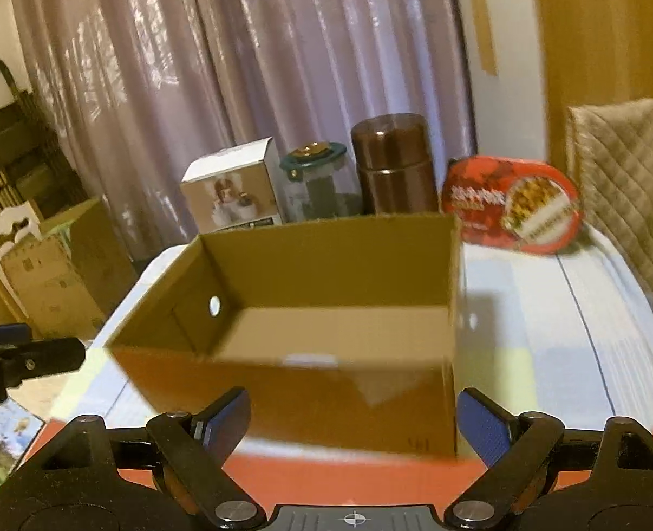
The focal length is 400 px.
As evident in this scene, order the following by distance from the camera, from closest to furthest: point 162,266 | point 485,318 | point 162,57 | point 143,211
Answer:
point 485,318
point 162,266
point 162,57
point 143,211

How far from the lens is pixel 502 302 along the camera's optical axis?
0.461 metres

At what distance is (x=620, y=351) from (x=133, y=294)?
0.768 meters

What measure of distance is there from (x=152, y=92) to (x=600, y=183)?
157.6 centimetres

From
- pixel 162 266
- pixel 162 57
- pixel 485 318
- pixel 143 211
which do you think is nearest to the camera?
pixel 485 318

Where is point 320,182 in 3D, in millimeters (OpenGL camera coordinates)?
(-10, 119, -575)

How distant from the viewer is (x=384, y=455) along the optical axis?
333 mm

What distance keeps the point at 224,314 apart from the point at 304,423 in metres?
0.272

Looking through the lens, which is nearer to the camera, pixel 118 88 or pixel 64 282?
pixel 64 282

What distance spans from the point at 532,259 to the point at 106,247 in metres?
1.244

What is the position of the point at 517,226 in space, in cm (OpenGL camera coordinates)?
(26.5, 5.9, -52.2)

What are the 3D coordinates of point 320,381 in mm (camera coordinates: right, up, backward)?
(-5, -83, -285)

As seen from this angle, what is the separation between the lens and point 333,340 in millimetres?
480

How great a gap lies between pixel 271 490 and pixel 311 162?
1.389ft

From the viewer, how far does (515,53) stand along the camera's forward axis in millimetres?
631

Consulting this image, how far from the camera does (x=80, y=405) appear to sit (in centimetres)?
48.4

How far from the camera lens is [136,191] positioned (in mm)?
1729

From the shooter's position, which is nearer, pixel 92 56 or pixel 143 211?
pixel 92 56

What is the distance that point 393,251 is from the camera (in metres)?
0.452

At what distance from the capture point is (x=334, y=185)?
584 millimetres

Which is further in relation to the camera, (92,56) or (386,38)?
(92,56)

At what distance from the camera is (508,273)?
1.652 ft

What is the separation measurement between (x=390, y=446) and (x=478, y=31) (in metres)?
0.928
